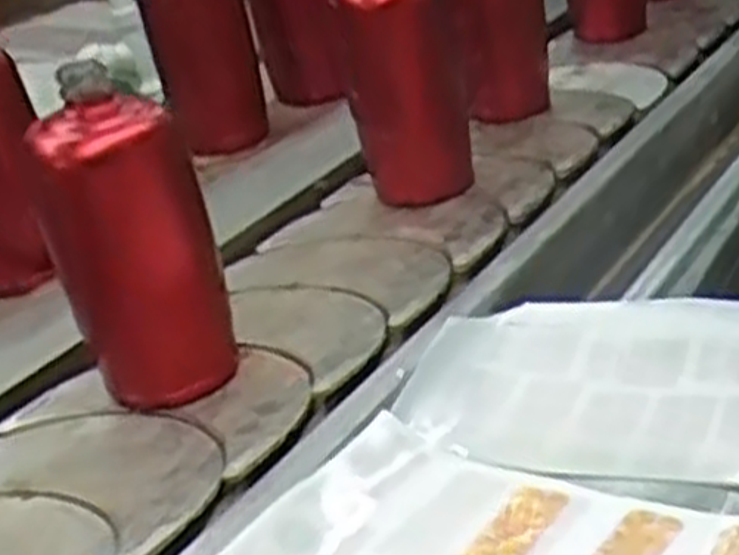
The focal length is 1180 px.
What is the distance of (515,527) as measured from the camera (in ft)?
1.84

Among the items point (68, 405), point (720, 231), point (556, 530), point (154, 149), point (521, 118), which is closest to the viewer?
point (556, 530)

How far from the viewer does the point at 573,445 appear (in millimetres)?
613

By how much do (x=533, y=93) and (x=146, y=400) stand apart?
0.47 metres

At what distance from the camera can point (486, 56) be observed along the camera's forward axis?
3.519 ft

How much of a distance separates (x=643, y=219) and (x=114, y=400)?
43.9 cm

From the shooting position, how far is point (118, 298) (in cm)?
70.9

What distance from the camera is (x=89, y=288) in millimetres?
707

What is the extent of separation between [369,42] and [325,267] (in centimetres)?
17.8

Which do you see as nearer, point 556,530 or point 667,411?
point 556,530

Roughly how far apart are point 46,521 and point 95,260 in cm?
14.6

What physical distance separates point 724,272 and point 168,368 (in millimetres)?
494

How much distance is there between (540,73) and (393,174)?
0.18 meters

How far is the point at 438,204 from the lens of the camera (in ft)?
3.11

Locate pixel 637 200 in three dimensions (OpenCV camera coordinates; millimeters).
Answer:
(214, -63, 929)

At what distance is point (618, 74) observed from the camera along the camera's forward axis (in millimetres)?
1138

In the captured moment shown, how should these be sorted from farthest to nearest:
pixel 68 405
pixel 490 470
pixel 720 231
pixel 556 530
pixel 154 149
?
pixel 720 231
pixel 68 405
pixel 154 149
pixel 490 470
pixel 556 530

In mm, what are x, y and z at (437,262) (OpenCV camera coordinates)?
(47, -11, 816)

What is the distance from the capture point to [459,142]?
3.003 ft

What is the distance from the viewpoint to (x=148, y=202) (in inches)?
27.25

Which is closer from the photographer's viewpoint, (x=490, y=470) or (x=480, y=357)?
(x=490, y=470)

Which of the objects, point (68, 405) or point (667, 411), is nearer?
point (667, 411)

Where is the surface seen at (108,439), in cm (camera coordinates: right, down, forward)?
(-14.3, 9.2, 70.6)
